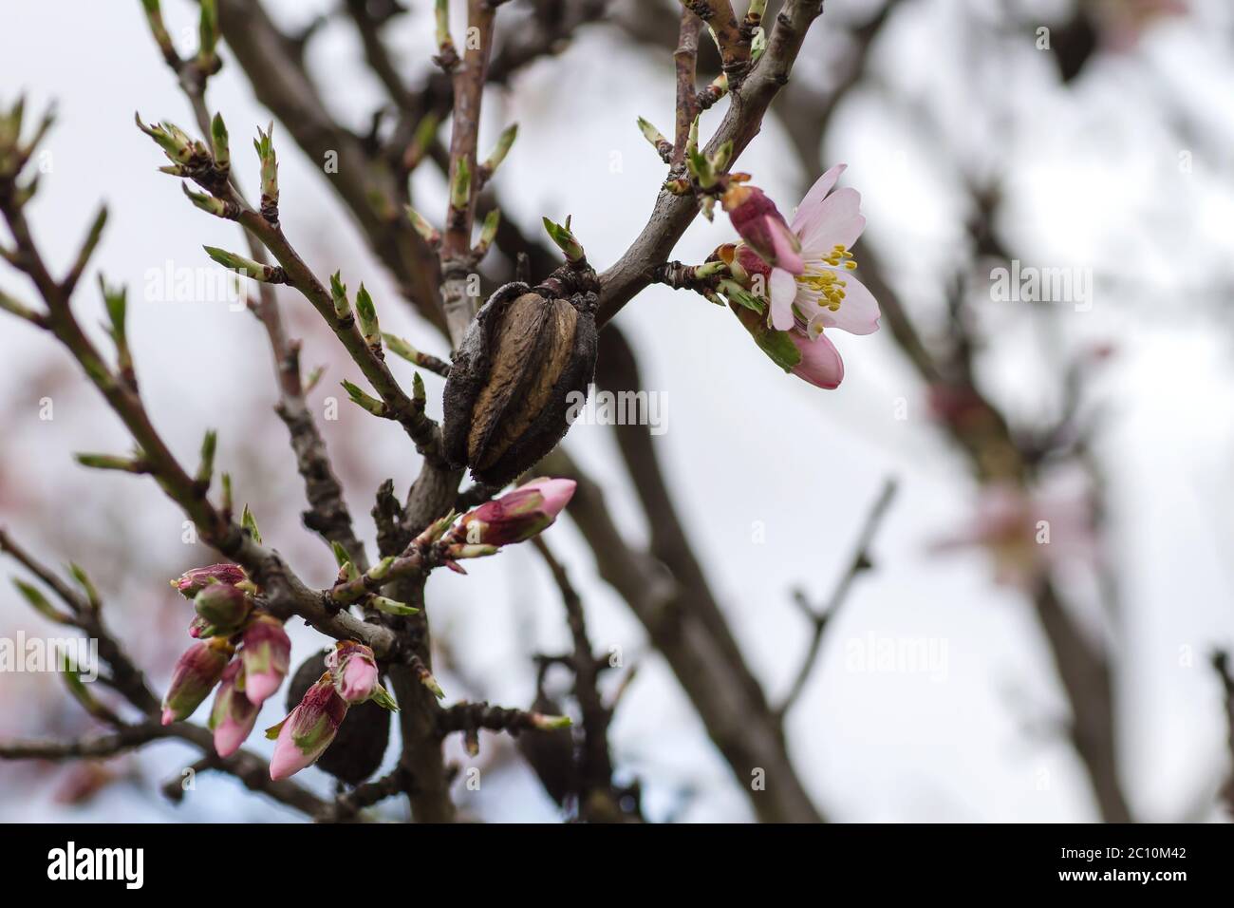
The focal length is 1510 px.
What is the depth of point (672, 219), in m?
0.23
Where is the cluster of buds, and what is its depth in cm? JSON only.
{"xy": [217, 652], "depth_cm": 21.3}
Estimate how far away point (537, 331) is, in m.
0.23
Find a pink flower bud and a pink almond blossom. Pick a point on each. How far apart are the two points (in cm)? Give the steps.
Pink flower bud: pixel (517, 513), depth ≈ 22.0 cm
Pink almond blossom: pixel (811, 274), depth ≈ 24.7 cm
Gap in the image plane ≈ 6.0 cm
Depth gap = 24.7 - 22.0 = 2.7 cm
Distance = √(gap in the image plane² + depth gap²) = √(6.0² + 2.7²) = 6.6 cm
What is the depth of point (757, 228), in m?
0.22
